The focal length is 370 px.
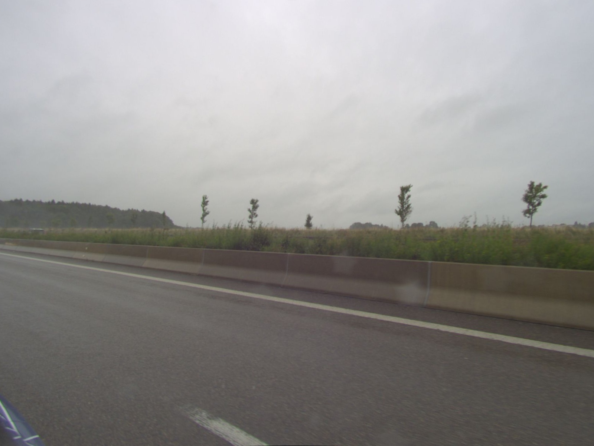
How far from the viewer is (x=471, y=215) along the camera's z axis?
277 inches

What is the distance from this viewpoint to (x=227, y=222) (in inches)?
480

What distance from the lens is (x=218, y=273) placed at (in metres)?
10.6

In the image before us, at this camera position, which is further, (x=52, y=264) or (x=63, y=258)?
(x=63, y=258)

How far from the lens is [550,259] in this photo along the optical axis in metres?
5.95

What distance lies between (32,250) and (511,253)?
2572cm

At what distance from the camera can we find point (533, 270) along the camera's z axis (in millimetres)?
5741

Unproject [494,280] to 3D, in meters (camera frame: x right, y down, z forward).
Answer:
(3.22, 0.91, 6.08)

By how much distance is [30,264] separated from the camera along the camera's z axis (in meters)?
16.2

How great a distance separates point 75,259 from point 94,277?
7.60m

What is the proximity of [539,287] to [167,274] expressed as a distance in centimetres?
1008

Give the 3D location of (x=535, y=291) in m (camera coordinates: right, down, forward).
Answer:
(3.64, 1.01, 5.69)

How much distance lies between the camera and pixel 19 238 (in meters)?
26.3

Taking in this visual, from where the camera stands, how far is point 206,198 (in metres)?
53.7

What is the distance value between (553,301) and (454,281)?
1.46 m

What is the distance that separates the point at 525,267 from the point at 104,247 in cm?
1560

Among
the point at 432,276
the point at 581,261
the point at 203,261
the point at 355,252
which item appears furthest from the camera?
the point at 203,261

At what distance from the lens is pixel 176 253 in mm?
12304

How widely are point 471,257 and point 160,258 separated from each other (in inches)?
399

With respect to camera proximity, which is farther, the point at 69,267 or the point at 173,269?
the point at 69,267

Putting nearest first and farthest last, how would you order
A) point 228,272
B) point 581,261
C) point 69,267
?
point 581,261
point 228,272
point 69,267

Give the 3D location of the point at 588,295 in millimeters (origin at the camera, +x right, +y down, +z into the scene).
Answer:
(4099, 993, 5235)

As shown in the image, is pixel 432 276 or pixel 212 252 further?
pixel 212 252
